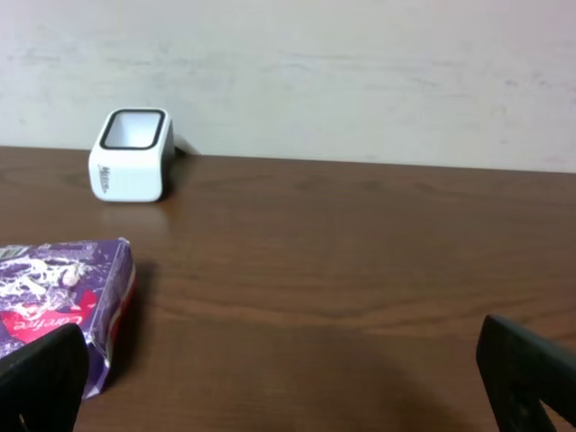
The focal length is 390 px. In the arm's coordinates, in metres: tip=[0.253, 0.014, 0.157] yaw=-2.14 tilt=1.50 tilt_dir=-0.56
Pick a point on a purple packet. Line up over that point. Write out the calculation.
Purple packet: pixel (23, 289)
Where the gripper would land: below the picture
Offset right in the picture: about -0.173 m
Offset up in the picture: about 0.139 m
Picture right, in the arm's axes = (cos(yaw), sin(yaw)) = (cos(-2.14), sin(-2.14)) = (-0.539, -0.842)
Picture up, in the arm's axes = (-sin(yaw), cos(yaw)) = (0.842, -0.539)
Move = offset right * picture right + offset up * picture up = -0.173 * (-0.539, -0.842) + 0.139 * (0.842, -0.539) = (0.210, 0.071) m
New position = tip + move = (0.253, 0.014) + (0.210, 0.071) = (0.463, 0.085) m
Distance to move = sqrt(0.210^2 + 0.071^2) = 0.222 m
Lined up before moving (within 0.02 m)? 0.222 >= 0.02, so no
